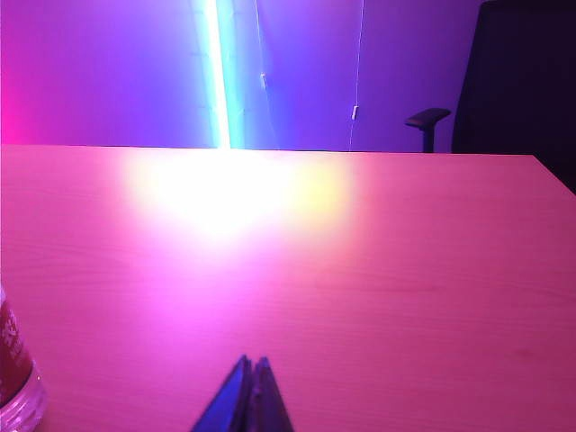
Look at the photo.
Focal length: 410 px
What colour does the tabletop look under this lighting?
The tabletop looks pinkish red.
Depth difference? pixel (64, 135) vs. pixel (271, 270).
About 1.62 m
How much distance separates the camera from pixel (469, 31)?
About 1.58 m
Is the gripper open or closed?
The gripper looks closed, with its finger tips nearly together.
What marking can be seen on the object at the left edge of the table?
It has pale lettering or print on a red label.
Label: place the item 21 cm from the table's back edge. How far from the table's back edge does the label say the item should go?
21 cm
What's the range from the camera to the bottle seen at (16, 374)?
About 0.24 m
